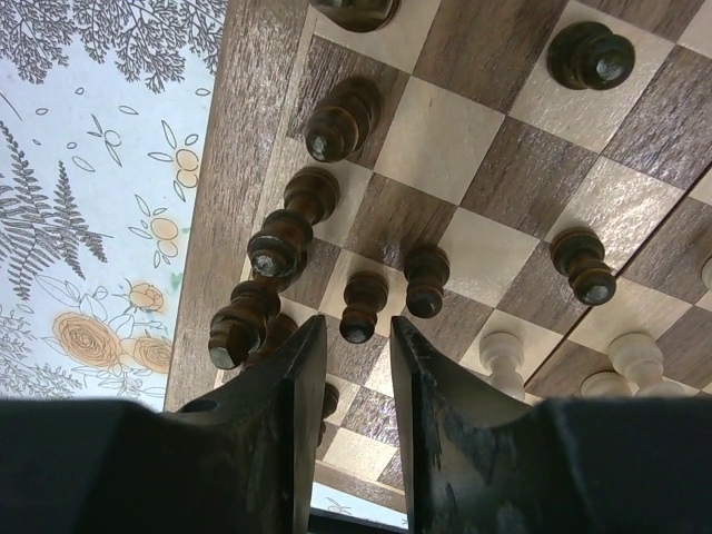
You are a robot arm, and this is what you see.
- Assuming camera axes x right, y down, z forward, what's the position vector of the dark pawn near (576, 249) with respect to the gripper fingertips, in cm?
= (6.7, -2.6, -1.9)
